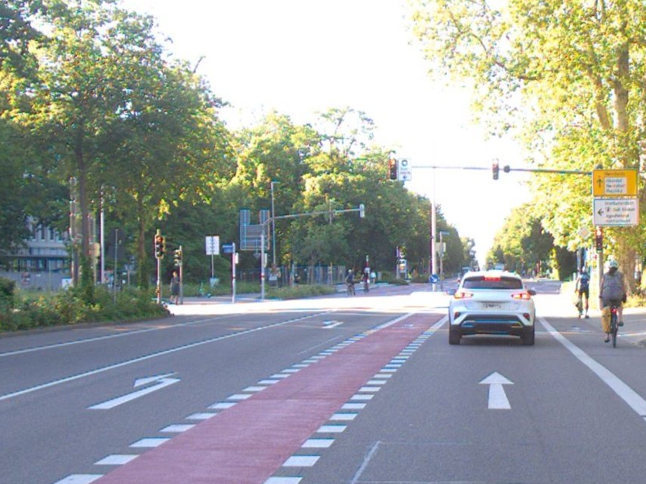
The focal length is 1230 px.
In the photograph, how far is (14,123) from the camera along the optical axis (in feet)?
133

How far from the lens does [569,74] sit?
5096 cm

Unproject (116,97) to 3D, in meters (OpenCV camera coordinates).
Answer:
(-7.17, -4.82, 44.56)

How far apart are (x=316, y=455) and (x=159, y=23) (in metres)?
35.0

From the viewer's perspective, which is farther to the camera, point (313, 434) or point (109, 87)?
point (109, 87)

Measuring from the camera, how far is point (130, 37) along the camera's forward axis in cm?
4046

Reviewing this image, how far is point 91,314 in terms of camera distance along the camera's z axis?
41693mm

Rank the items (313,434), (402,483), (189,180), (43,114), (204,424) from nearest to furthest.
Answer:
(402,483) < (313,434) < (204,424) < (43,114) < (189,180)

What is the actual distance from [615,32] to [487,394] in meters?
31.7

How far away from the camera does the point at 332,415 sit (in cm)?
1257

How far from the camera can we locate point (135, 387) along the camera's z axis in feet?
53.5

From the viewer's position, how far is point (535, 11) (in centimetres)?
4191

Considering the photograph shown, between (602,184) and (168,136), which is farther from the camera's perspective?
(602,184)

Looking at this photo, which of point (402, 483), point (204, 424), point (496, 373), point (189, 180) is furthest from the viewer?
point (189, 180)

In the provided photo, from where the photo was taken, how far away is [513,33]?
47761mm

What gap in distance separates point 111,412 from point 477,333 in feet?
43.7

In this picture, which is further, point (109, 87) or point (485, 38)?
point (485, 38)

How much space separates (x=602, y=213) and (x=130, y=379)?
3388 cm

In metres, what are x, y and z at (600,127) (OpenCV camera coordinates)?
(11.57, -4.59, 50.69)

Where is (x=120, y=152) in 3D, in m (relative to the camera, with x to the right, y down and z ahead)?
(-6.66, -2.84, 42.10)

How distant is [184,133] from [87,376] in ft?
80.3

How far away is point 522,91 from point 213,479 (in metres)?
45.2

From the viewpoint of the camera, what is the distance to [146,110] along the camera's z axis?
132 feet
